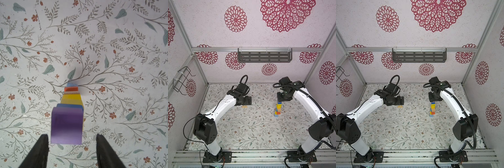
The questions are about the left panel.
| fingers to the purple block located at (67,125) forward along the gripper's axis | 0.013 m |
